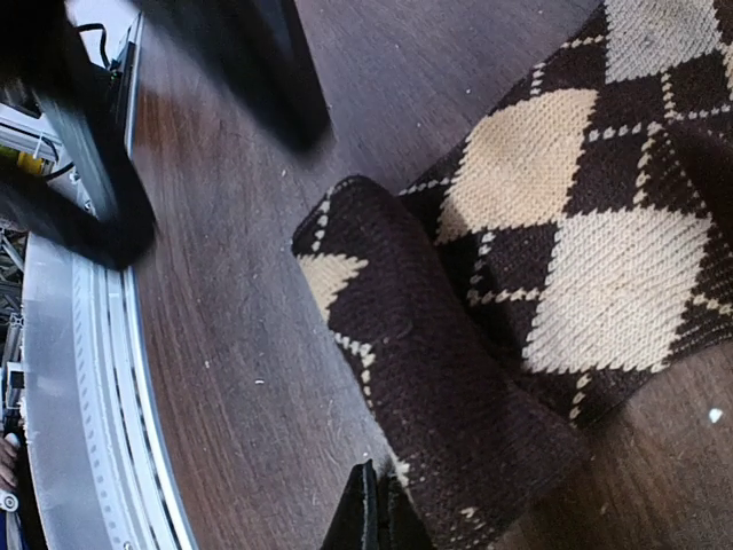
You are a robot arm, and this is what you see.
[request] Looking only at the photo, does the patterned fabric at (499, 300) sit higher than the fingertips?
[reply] Yes.
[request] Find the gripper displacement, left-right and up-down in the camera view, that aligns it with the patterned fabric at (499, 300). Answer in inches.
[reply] Slide 1.0 in to the right and 1.9 in up.
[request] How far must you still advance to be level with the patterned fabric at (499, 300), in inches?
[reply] 0.4 in ahead.
